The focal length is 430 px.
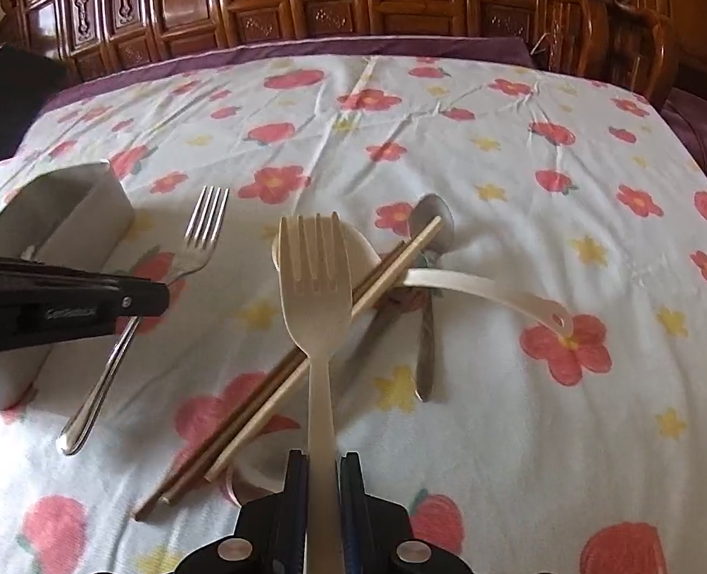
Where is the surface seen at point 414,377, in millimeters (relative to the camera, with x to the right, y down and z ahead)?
(30, 44, 209)

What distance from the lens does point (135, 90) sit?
621 millimetres

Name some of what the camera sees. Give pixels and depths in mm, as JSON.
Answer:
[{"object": "cream plastic fork", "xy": [315, 301], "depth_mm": 167}]

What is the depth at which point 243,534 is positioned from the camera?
7.7 cm

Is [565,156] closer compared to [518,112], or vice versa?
[565,156]

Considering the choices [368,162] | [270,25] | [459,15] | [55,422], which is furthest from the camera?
[270,25]

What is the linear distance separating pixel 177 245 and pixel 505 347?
0.761 ft

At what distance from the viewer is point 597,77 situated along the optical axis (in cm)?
56.5

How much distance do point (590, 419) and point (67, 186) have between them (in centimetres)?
43.5

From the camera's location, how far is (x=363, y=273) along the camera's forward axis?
24.3 centimetres

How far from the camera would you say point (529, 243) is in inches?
10.68

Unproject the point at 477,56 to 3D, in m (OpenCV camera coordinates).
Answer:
(0.287, -0.541, 0.875)

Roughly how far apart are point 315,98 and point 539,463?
17.01 inches

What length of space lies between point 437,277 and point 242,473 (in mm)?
136

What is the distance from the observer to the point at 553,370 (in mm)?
205

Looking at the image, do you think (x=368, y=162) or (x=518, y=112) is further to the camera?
(x=518, y=112)

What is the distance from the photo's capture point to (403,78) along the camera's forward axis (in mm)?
493

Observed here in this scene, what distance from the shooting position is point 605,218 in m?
0.290
